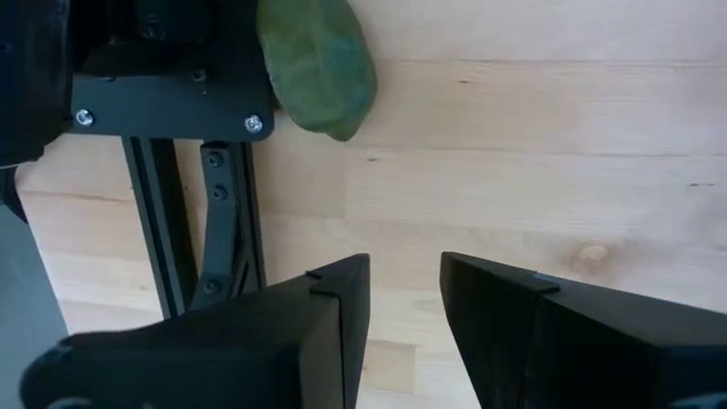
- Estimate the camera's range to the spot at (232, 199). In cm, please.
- Around 20.5 cm
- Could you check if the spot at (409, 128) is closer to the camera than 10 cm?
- No
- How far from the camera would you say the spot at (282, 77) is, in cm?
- Around 16.2 cm
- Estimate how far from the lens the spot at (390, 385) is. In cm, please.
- Around 26.8 cm
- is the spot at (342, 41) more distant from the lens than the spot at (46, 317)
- No
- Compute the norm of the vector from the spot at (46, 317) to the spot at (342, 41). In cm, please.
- Around 33.6 cm
